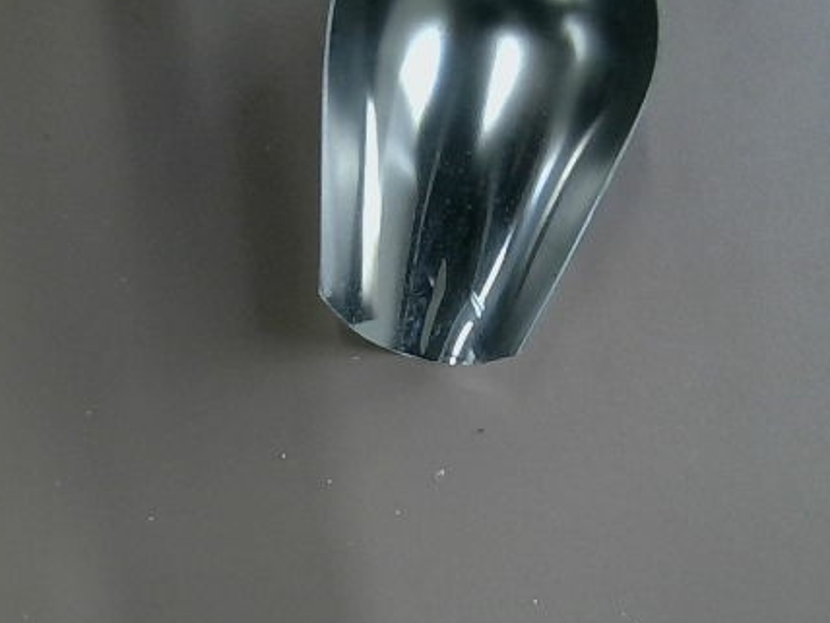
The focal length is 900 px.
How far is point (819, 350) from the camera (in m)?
0.303
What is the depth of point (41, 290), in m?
0.317
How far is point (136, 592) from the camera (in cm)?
32.8
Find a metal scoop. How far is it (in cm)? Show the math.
Location: (476, 148)
Endpoints: (320, 161), (615, 164)
Apparent size = sqrt((615 - 320)**2 + (164 - 161)**2) = 295 px
Real size ~ 9.1 cm
Distance from the camera = focal length * real size / apparent size = 900 * 9.1 / 295 = 27.8 cm
